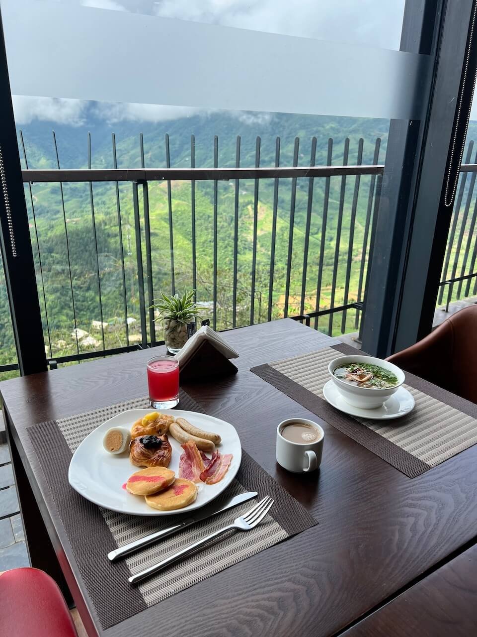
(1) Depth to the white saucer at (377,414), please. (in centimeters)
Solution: 116.8 centimeters, roughly.
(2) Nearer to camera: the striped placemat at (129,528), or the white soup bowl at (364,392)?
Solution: The striped placemat is in front.
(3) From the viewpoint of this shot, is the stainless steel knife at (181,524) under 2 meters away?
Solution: Yes
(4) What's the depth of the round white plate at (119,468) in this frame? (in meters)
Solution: Roughly 1.007 meters.
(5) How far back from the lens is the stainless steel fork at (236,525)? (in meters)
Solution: It's roughly 0.906 meters from the lens.
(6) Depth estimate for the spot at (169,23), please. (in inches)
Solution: Its depth is about 62.4 inches.
